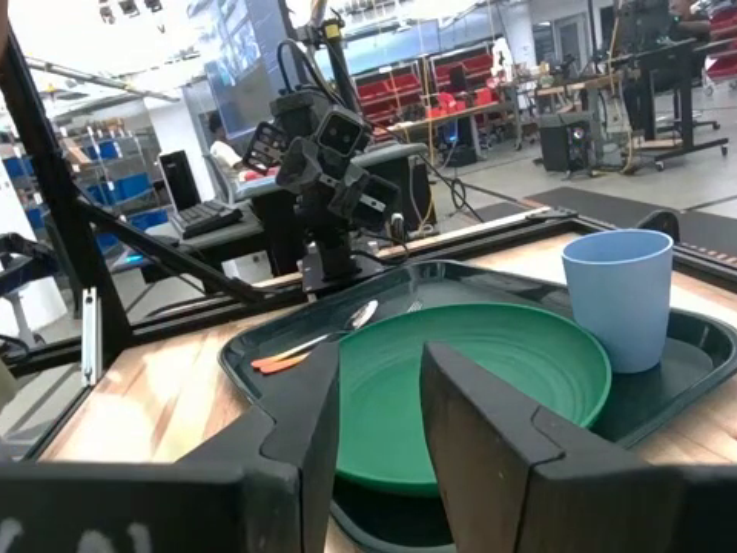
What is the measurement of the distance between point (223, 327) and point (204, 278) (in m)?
0.086

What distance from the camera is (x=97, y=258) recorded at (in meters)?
0.716

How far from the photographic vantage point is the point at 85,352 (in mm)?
695

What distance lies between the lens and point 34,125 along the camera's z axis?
62.7 cm

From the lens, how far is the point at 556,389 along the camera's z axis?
0.394m

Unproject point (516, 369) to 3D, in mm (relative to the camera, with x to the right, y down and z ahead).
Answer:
(125, 79, 432)

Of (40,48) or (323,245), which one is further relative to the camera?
(40,48)

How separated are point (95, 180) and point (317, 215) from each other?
414.8 cm

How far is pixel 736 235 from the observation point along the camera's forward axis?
2.641 m

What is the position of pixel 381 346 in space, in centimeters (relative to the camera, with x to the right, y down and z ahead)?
(1.2, 7.2, 51.4)

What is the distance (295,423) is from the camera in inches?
2.68

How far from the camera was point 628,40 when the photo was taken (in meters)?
4.438

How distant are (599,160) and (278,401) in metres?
5.114

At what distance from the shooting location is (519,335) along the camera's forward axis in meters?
0.460

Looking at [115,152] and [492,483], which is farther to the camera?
[115,152]

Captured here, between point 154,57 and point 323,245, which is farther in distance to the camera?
point 154,57

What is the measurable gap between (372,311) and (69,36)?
474.4 cm
